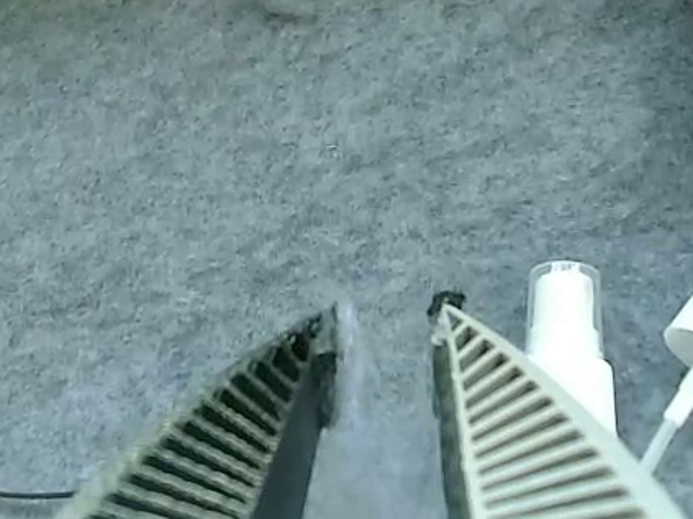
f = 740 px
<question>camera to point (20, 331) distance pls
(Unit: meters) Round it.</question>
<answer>0.25 m</answer>
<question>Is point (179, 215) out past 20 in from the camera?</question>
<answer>No</answer>
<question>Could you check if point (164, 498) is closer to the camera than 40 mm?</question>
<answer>No</answer>
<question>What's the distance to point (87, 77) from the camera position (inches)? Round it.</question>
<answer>11 in</answer>
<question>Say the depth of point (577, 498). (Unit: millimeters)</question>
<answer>88 mm</answer>
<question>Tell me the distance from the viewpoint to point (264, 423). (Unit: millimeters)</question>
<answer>108 mm</answer>
